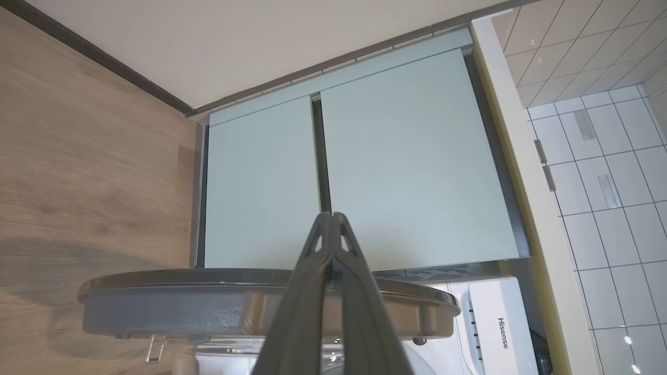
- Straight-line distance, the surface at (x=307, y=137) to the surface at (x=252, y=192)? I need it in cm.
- 21.1 centimetres
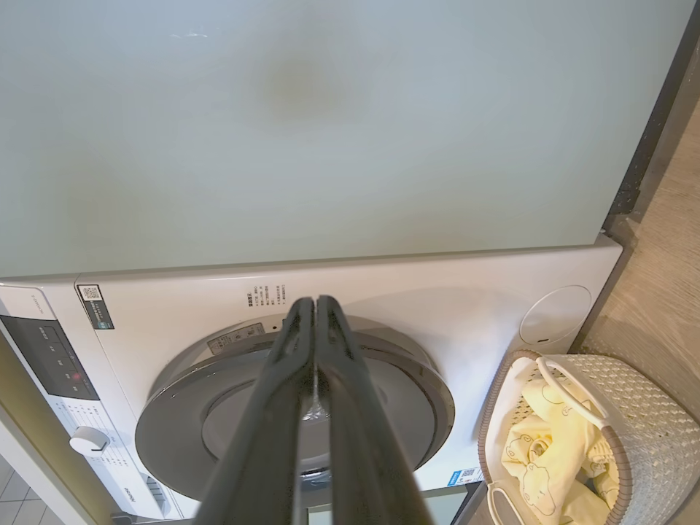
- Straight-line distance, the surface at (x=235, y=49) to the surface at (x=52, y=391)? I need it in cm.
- 51.1 centimetres
